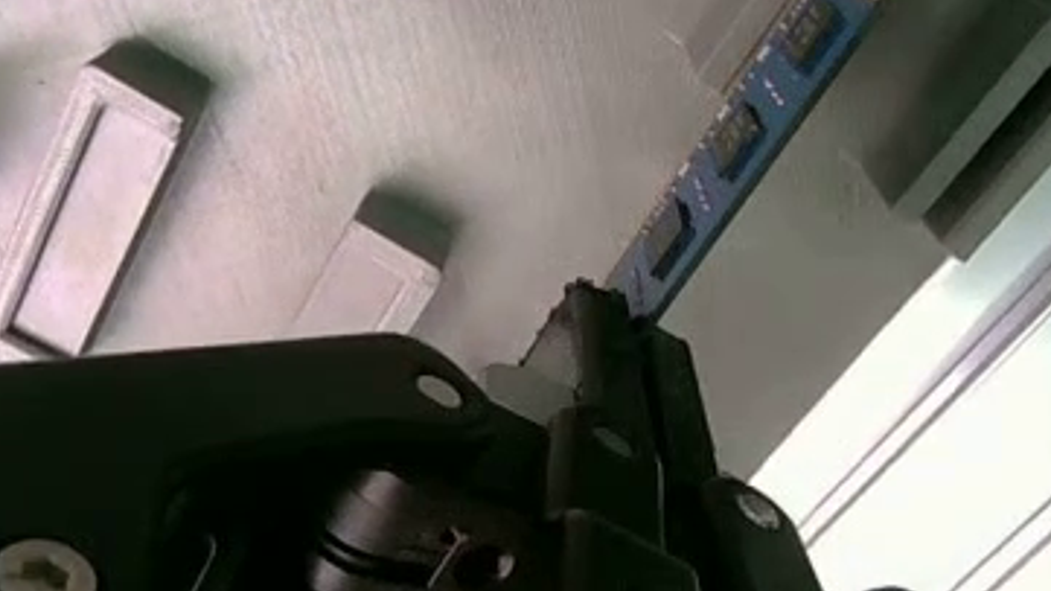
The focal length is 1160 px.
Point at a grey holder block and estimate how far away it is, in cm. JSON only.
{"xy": [138, 100], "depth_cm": 17.9}
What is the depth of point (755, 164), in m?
0.154
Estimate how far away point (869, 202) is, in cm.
19.5
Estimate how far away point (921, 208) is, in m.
0.170
